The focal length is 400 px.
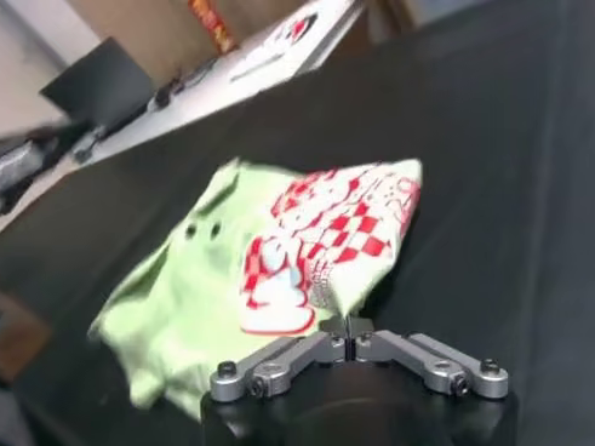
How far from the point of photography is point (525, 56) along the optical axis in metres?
0.338

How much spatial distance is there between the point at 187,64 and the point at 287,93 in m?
1.336

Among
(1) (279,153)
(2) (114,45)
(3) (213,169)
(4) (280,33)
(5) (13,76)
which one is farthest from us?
(5) (13,76)

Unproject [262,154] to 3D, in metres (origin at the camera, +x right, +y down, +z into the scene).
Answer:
(-0.046, -0.092, 0.543)

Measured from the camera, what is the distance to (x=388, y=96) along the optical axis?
0.444 m

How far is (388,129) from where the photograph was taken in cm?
39.3

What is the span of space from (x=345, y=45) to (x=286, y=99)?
533 mm

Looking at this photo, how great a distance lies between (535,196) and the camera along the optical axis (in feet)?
0.761

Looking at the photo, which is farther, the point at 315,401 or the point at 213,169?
the point at 213,169

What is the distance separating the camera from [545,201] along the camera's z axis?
22.5 cm

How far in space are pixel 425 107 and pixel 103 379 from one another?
39.6cm

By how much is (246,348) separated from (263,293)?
0.126ft

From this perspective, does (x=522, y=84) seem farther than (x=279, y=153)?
No

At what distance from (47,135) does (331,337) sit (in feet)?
0.599

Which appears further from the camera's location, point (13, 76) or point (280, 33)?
point (13, 76)

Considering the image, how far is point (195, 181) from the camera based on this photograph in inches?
24.55

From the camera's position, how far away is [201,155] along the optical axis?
0.704 meters

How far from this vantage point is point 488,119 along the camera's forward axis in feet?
1.012

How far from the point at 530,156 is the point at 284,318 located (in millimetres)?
195

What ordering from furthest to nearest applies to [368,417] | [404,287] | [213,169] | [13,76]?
[13,76] → [213,169] → [404,287] → [368,417]

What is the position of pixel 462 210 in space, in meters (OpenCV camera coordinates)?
(0.111, -0.009, 0.260)

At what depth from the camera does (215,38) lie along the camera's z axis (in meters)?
1.405

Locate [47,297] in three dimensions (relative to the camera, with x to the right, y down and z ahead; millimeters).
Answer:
(-386, 116, 640)
